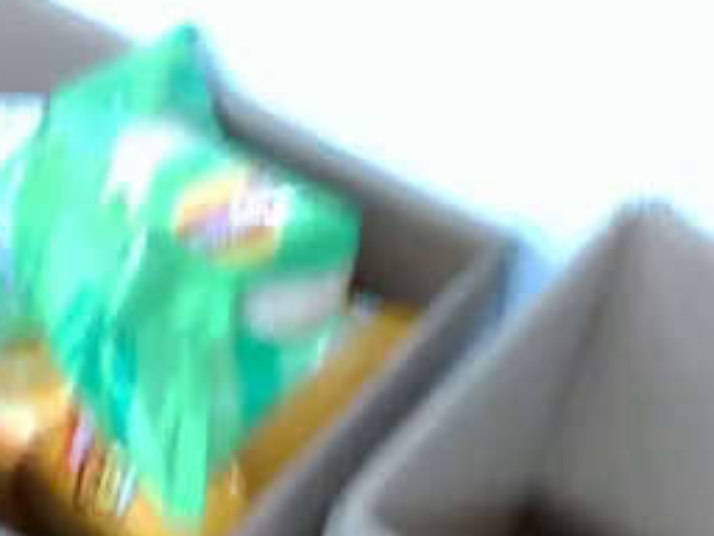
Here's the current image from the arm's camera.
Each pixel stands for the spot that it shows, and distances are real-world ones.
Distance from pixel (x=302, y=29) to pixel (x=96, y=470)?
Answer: Roughly 16.6 cm.
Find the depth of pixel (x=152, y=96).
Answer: Roughly 59.9 cm.
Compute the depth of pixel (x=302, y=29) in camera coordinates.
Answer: Roughly 59.3 cm.
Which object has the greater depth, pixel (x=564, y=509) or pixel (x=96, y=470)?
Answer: Pixel (x=564, y=509).
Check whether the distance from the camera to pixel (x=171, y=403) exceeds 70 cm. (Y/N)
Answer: N.
